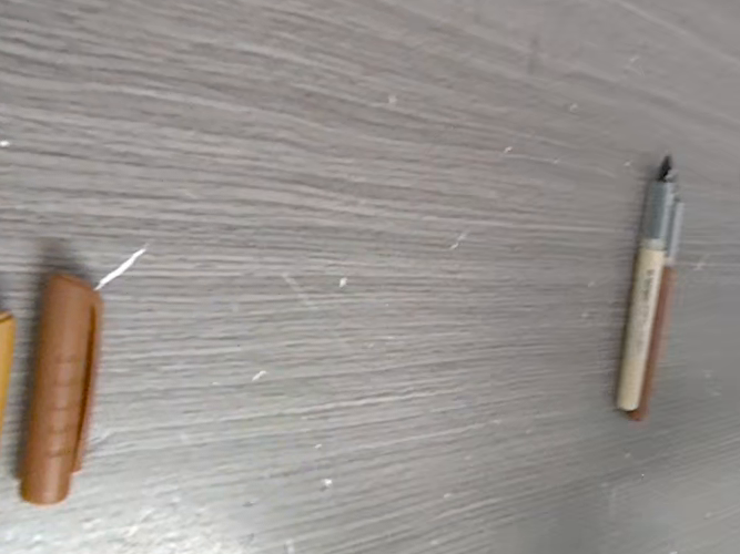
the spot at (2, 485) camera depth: 0.201 meters.
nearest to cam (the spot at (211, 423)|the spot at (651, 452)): The spot at (211, 423).
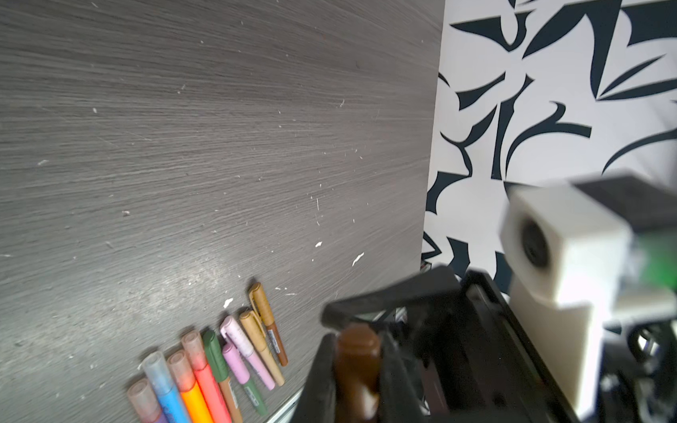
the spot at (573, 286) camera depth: 0.079 meters.
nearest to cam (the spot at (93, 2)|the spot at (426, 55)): The spot at (93, 2).
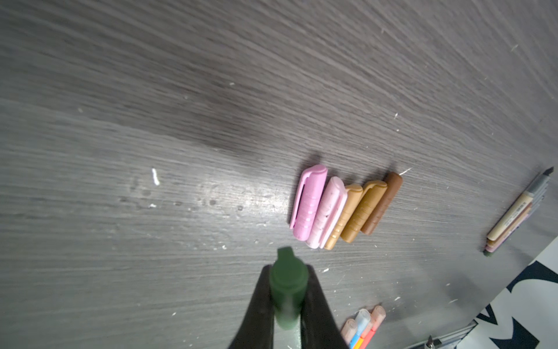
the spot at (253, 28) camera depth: 0.092 meters.
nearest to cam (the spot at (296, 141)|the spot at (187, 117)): The spot at (187, 117).
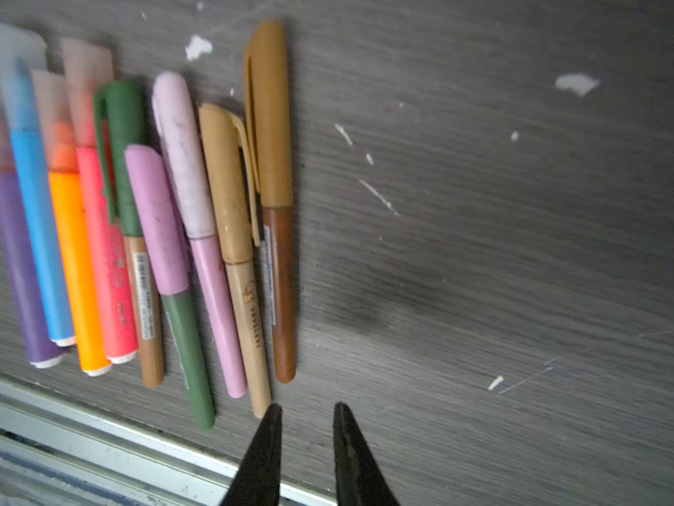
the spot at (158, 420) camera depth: 0.160 meters.
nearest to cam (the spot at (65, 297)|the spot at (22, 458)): The spot at (65, 297).
